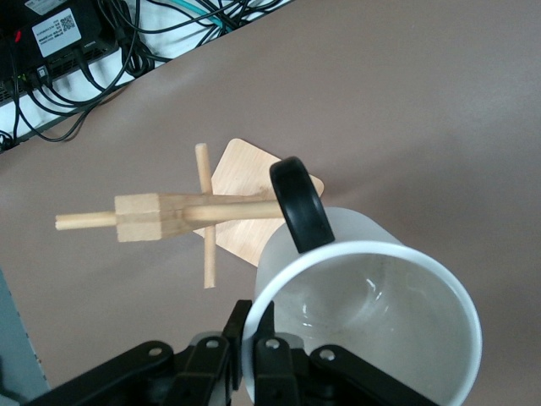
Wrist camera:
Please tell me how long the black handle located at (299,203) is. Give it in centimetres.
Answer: Around 3.6 centimetres long.
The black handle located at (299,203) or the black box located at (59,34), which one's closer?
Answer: Closer: the black handle
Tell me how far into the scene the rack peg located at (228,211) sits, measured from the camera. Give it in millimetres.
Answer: The rack peg located at (228,211) sits about 197 millimetres away.
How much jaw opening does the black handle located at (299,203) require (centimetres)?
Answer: Looks like 1.5 centimetres.
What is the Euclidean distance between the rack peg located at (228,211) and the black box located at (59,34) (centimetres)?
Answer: About 56.9 centimetres.
